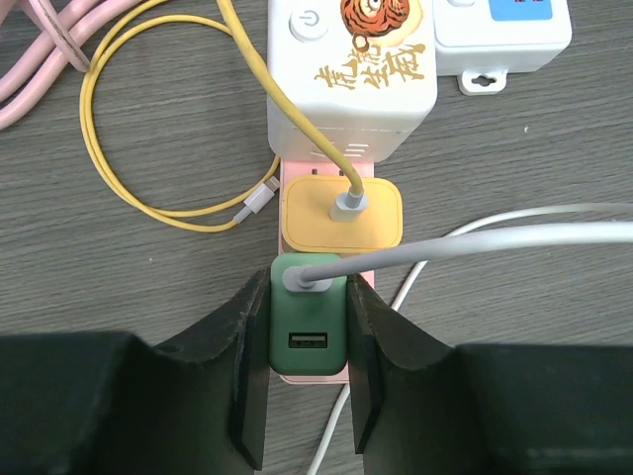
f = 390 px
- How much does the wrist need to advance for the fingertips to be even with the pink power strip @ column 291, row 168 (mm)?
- About 55 mm, forward only.
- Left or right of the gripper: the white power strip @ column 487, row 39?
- It's right for the white power strip @ column 487, row 39.
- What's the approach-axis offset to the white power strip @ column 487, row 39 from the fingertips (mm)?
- Approximately 118 mm.
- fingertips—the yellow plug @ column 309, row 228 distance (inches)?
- approx 1.1 in
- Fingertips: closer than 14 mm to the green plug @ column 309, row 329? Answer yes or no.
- No
